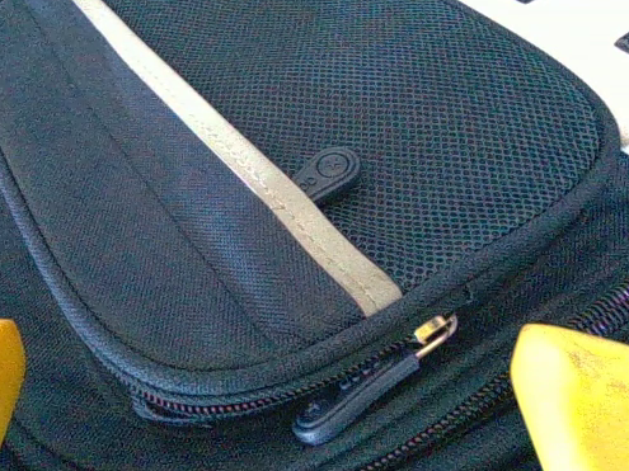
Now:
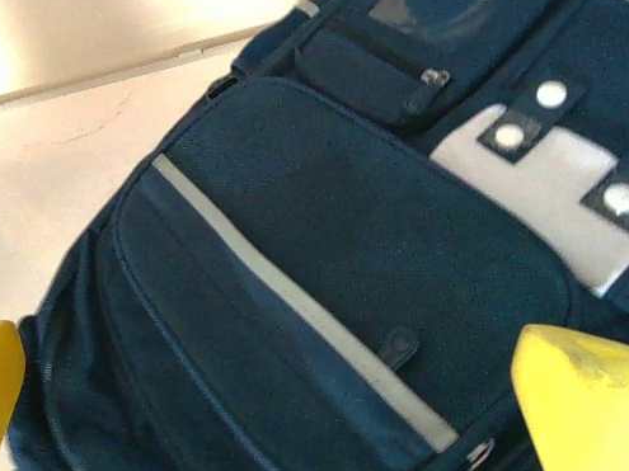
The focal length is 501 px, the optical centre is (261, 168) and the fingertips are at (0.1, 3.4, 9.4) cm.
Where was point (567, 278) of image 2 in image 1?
[597, 112]
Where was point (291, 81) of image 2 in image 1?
out of view
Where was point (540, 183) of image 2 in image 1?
[561, 23]
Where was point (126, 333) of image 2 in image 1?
out of view
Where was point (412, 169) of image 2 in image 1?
out of view
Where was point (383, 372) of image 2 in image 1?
[294, 200]
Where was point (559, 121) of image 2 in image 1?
out of view
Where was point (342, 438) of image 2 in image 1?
[210, 287]
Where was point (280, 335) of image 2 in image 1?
[151, 149]
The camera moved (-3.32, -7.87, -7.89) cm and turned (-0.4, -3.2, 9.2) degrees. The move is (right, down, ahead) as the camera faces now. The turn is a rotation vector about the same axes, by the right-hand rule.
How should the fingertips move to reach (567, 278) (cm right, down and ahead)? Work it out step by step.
Match in image 1: (597, 112)
Lens distortion: small
Without the rotation = (597, 112) rotated by (0.4, 3.2, -9.2) degrees = (625, 49)
Parallax in y = 49 - 278 = -229 px
Pixels from centre = 49 - 168 = -119 px
Depth = (focal length × move down - pixels from centre × move ahead) / parallax = (501 × (-7.87) - (-119) × (-7.89)) / (-229) = (-3942.87 - 938.91) / (-229) = -4881.78 / (-229) = 21.3 cm
Right of the camera = (x - centre x) × depth / focal length = (567 - 261) × 21.3 / 501 = 13.0 cm
Down from the camera = (y - centre y) × depth / focal length = (278 - 168) × 21.3 / 501 = 4.7 cm
From the fingertips = (right, down, depth) - fingertips = (13.0, 4.7, 21.3) - (0.1, 3.4, 9.4) = (12.9, 1.3, 11.9) cm
Would closing now pinch that exact spot? no
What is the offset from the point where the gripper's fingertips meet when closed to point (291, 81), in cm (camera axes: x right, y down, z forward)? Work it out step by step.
Match in image 1: out of view, so can't triangulate
Depth by eye ≈ 32.8 cm
Right of the camera = (x - centre x) × depth / focal length = (291 - 261) × 32.8 / 501 = 2.0 cm
Down from the camera = (y - centre y) × depth / focal length = (81 - 168) × 32.8 / 501 = -5.7 cm
From the fingertips = (right, down, depth) - fingertips = (2.0, -5.7, 32.8) - (0.1, 3.4, 9.4) = (1.9, -9.1, 23.4) cm
Would closing now pinch that exact spot? no
